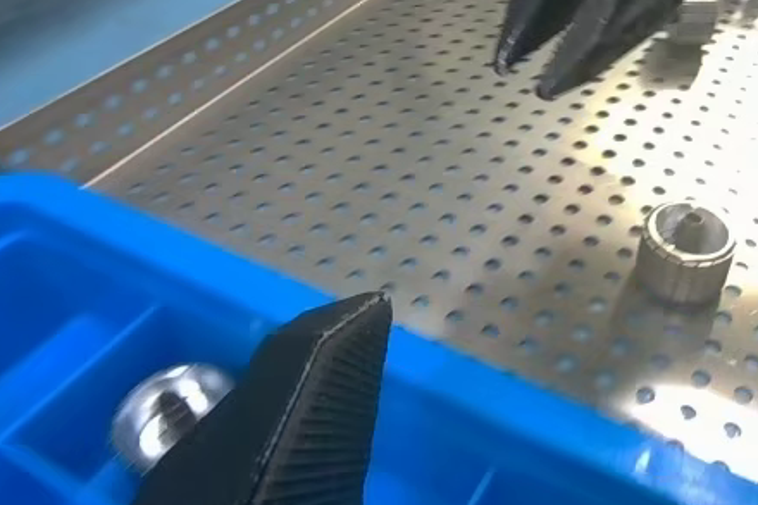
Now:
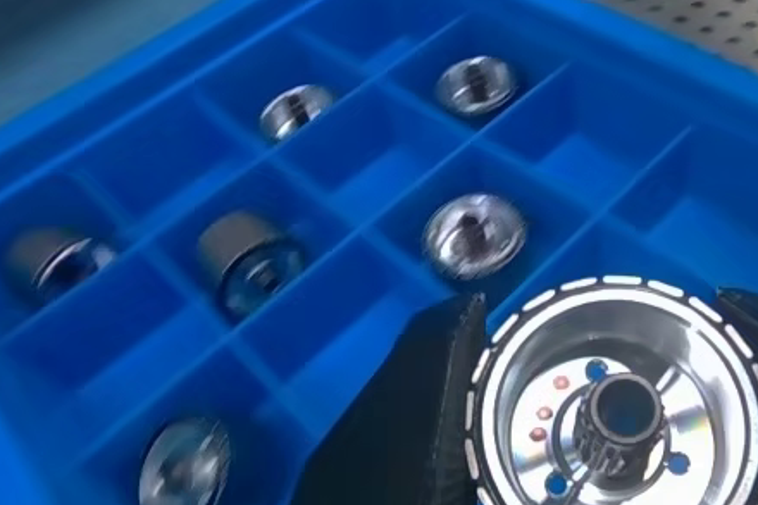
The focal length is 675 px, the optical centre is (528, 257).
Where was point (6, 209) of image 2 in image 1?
out of view
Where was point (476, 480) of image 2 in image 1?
on the gripper
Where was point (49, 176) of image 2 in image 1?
out of view
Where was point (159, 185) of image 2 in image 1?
out of view
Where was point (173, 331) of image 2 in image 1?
out of view
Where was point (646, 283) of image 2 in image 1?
moved
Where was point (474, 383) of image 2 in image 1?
on the gripper
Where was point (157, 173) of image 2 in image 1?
out of view
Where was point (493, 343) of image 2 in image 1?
moved
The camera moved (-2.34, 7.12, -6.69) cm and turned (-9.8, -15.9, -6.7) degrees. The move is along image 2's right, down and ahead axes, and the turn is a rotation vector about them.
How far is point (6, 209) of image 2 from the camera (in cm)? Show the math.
Same point in image 1: out of view, so can't triangulate
Depth by eye ≈ 23.5 cm
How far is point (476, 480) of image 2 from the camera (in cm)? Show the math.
Same point in image 1: it moves with the camera, so can't triangulate
Depth by eye ≈ 8.1 cm
